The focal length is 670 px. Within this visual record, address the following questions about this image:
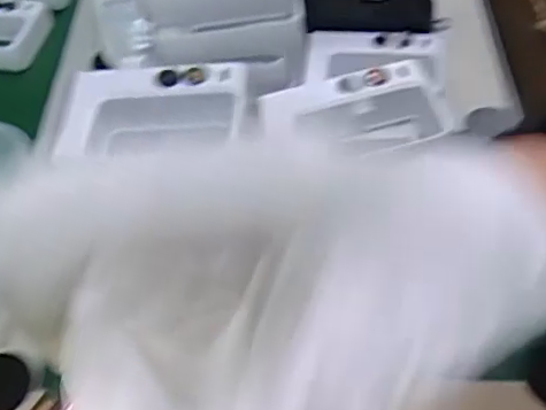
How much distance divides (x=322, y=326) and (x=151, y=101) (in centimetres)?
25.2

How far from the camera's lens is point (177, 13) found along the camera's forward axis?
0.419 meters

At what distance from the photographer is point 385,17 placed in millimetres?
494

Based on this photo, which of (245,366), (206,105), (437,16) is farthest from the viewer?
(437,16)

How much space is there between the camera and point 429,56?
472 millimetres

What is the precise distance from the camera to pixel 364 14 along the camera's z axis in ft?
1.608

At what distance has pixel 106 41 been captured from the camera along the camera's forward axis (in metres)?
0.519

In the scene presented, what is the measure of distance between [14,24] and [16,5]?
18 millimetres

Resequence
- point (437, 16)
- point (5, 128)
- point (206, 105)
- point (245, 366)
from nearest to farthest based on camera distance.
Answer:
point (245, 366) → point (5, 128) → point (206, 105) → point (437, 16)

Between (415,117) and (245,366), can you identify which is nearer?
(245,366)

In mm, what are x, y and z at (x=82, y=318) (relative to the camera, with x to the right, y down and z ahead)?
(-35, 21, 123)

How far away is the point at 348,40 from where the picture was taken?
0.488 meters

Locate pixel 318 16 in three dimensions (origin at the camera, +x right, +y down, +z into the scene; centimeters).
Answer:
(3.3, -13.7, 48.2)

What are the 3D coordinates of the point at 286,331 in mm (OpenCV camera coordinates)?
(2, 23, 121)

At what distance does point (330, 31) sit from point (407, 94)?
134 mm

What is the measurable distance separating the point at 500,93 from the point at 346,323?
0.390 m

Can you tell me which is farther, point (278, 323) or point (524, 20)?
point (524, 20)

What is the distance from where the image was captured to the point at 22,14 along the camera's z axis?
0.548 metres

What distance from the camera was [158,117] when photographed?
1.169 feet

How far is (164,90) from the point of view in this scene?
348mm

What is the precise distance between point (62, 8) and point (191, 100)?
29.4cm

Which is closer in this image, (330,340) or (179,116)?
(330,340)
